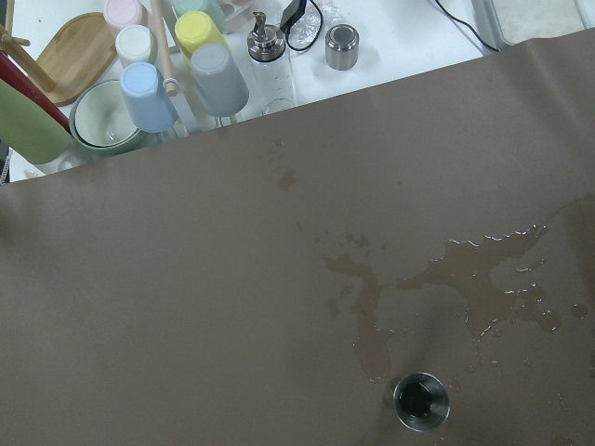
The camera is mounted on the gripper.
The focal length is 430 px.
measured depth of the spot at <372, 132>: 59.3 centimeters
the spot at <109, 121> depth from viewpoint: 73.8 centimeters
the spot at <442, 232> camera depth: 53.8 centimeters
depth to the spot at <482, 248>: 52.7 centimeters
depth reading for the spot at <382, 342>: 49.9 centimeters
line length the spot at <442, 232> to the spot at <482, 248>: 5.0 centimeters
